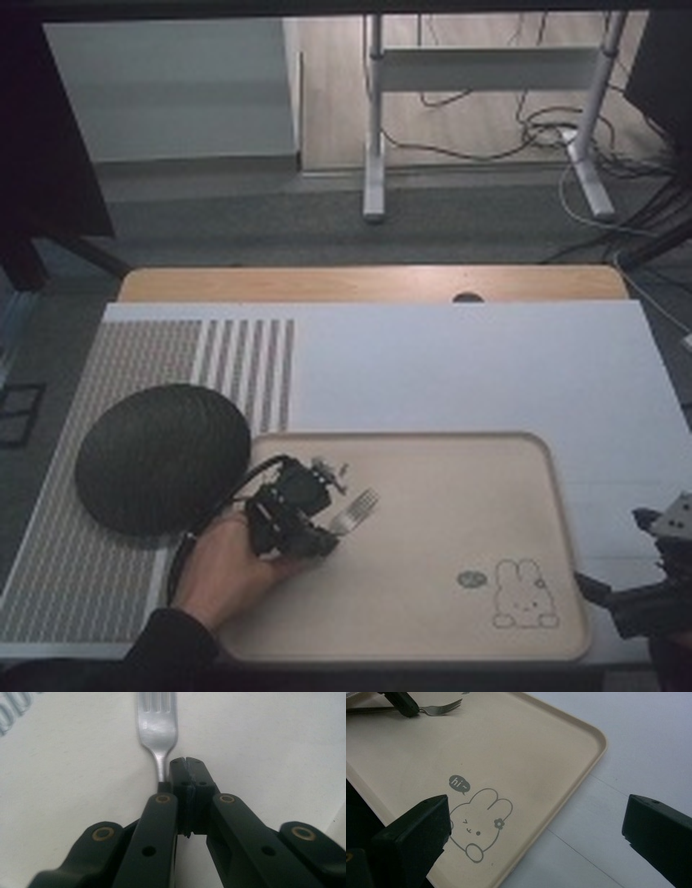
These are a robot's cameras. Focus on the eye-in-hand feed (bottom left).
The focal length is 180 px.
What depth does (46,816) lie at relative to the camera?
9.6cm

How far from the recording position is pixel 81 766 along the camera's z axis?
3.90 inches

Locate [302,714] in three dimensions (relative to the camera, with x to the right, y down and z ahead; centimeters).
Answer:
(9.4, -5.5, 12.7)

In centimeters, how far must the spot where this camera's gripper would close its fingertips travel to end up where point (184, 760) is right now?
1.4

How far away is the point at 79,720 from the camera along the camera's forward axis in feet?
0.32

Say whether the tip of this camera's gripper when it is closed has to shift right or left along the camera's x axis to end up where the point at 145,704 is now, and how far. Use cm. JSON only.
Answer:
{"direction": "left", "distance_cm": 2.1}

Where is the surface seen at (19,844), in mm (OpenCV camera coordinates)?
(-82, 29, 94)

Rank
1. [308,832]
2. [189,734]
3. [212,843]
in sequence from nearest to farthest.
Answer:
[308,832]
[212,843]
[189,734]

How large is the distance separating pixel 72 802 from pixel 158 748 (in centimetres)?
5.8

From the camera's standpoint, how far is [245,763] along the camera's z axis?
11.9cm

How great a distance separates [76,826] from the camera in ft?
0.33

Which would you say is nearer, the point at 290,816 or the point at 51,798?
the point at 51,798

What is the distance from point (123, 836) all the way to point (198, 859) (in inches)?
2.59

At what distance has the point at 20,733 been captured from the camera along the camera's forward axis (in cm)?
9.3

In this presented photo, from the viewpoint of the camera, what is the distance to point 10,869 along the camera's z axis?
9.3cm

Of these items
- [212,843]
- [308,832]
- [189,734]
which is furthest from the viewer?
[189,734]

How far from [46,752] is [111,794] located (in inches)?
1.61

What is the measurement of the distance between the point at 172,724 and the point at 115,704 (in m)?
0.04

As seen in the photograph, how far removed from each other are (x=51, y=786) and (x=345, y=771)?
20.4 cm

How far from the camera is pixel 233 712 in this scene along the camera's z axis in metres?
0.12

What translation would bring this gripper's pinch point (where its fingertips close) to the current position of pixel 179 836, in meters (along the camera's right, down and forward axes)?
(0.000, 0.033, 0.003)

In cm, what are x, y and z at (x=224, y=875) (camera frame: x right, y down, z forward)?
(2.1, 3.5, 7.2)

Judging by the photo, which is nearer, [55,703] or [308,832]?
[308,832]

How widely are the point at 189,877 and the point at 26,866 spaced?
92mm

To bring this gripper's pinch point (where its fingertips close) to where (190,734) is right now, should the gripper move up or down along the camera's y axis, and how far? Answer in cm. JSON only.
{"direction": "up", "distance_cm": 3.0}

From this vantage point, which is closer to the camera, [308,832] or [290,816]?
[308,832]

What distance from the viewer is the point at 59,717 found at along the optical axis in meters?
0.10
